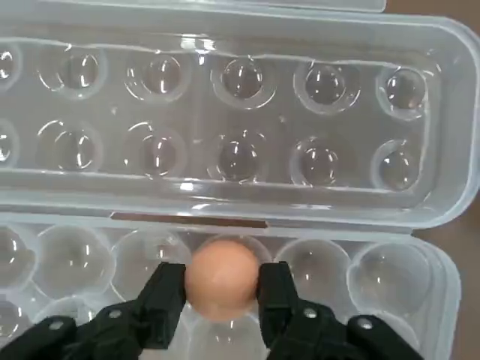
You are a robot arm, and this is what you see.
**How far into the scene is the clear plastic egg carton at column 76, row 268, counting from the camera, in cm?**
17.8 cm

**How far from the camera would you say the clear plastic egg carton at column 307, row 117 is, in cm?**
16.7 cm

